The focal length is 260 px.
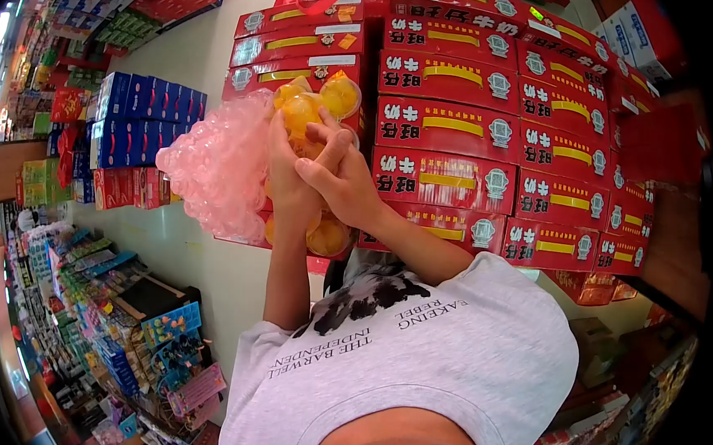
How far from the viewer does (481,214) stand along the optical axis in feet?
1.38

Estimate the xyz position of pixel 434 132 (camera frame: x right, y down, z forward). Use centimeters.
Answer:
(13.5, -15.2, 40.3)

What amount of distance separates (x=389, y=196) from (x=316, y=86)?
8.82 inches

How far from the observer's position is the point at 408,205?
0.44 m

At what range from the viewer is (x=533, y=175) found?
0.38 meters

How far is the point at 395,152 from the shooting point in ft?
1.38

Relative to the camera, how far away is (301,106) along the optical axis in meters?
0.31

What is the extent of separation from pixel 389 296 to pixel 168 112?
5.668 ft

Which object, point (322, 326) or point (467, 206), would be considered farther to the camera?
point (467, 206)

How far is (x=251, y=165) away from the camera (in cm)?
36.6

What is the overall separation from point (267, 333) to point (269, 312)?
35 millimetres

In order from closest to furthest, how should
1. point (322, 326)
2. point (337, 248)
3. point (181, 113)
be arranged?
point (322, 326)
point (337, 248)
point (181, 113)

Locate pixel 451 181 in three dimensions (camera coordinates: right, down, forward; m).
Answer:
(0.165, -0.070, 0.415)

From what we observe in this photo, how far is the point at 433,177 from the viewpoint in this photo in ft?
1.37

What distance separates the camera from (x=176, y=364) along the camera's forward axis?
135.1cm

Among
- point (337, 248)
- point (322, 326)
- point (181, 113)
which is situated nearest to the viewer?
point (322, 326)

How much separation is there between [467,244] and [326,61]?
0.40 m

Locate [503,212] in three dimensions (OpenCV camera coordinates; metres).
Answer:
(0.269, -0.017, 0.409)

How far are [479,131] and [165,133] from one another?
171.2 cm

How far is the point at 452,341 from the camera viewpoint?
20.6 centimetres

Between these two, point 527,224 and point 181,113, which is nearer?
point 527,224

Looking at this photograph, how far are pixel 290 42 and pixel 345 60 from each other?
11.8 cm
